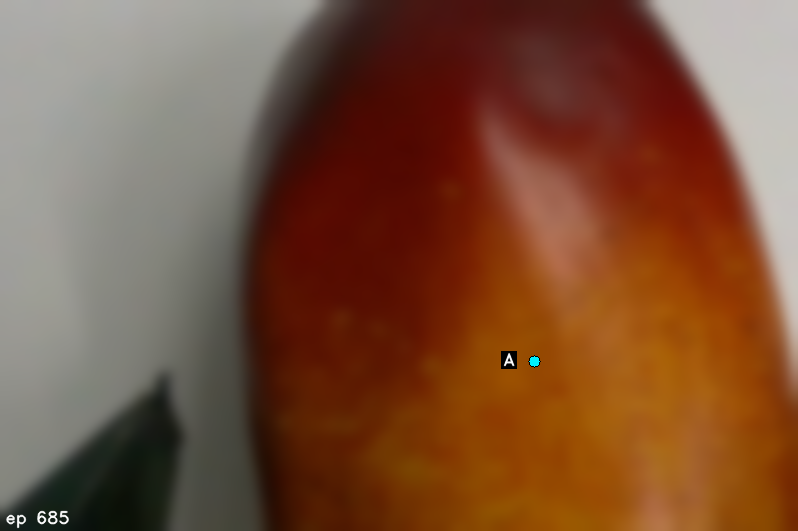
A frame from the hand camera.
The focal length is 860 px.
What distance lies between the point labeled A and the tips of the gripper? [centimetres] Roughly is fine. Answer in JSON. {"result_cm": 3}
